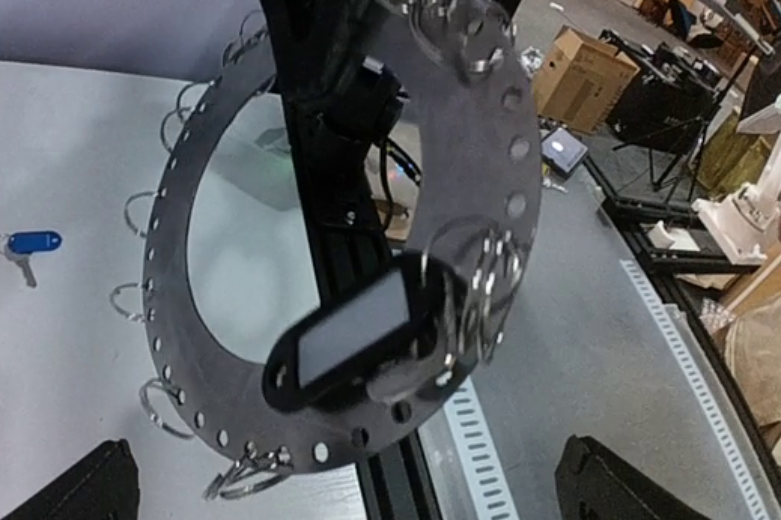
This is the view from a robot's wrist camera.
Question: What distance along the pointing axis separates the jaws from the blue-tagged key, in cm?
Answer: 29

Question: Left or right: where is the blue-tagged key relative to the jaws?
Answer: left

